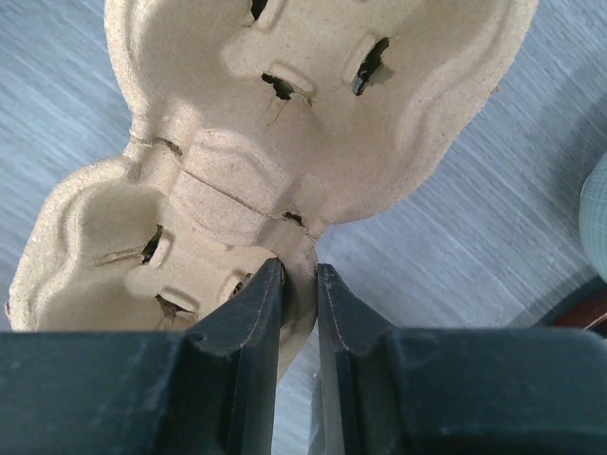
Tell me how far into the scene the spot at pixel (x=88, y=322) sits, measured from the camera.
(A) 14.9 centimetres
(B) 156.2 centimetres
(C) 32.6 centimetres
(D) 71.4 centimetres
A
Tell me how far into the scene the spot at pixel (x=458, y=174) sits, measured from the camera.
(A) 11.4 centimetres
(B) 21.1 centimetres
B
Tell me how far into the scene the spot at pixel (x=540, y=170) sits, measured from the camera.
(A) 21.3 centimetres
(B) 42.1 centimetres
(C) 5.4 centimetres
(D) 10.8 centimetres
A
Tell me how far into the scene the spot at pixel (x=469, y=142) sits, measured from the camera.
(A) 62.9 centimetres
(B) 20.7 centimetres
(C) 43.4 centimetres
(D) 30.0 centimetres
B
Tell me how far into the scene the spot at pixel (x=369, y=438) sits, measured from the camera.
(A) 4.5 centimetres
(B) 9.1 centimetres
A
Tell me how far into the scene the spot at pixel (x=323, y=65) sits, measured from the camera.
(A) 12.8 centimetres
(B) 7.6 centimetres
A
